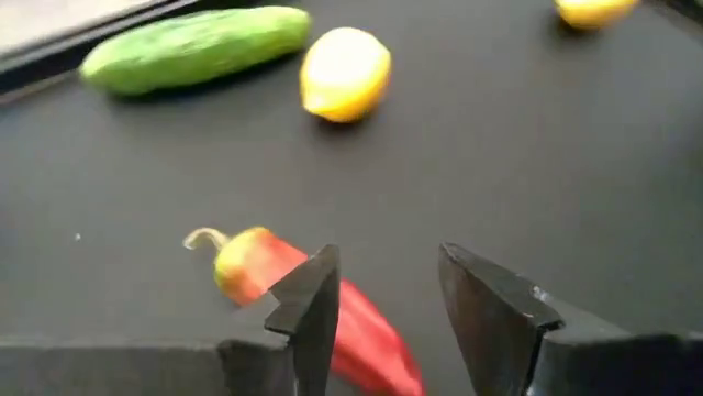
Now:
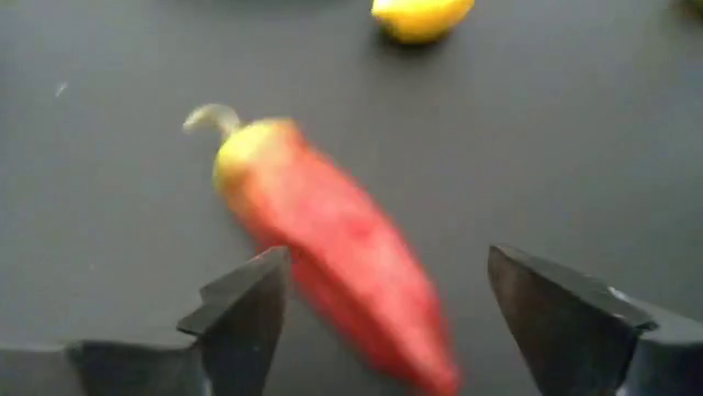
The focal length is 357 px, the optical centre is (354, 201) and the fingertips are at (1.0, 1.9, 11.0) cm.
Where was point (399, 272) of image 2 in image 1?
[367, 322]
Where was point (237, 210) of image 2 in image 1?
[239, 301]
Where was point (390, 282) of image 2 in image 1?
[363, 331]
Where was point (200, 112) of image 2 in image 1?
[193, 237]
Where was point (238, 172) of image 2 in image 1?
[234, 274]
